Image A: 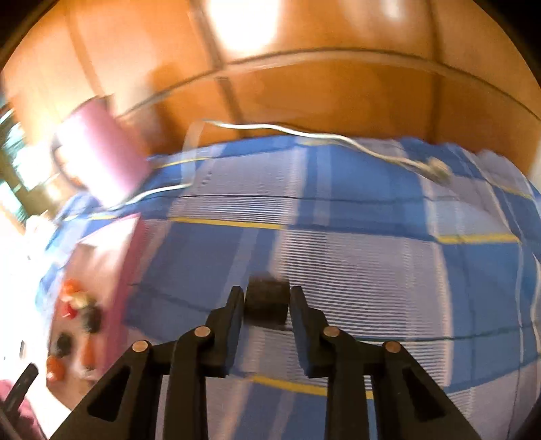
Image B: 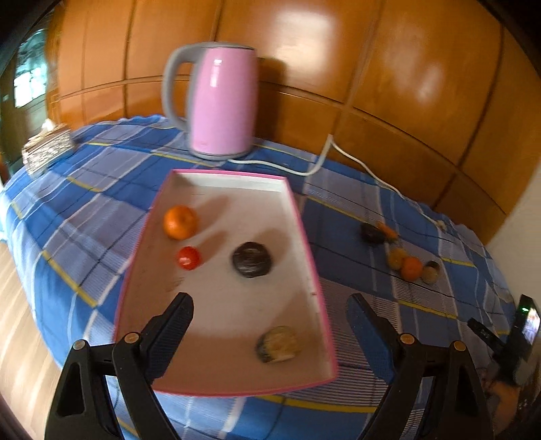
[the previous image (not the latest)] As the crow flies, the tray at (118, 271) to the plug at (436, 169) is 0.43 m.
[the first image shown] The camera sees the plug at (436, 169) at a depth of 0.20 m.
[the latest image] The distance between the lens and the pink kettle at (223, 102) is 0.31 m.
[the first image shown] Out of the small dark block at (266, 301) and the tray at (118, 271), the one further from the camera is the tray.
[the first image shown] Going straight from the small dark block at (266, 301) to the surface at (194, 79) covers 0.42 m.
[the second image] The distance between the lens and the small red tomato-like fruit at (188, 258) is 0.20 m.
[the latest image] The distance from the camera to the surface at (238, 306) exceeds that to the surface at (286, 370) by 0.04 m.
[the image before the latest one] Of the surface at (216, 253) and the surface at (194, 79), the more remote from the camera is the surface at (194, 79).
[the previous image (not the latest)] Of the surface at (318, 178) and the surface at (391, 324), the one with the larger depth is the surface at (318, 178).
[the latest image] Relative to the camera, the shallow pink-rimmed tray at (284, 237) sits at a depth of 0.28 m.
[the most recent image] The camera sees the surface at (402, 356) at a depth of 0.06 m.
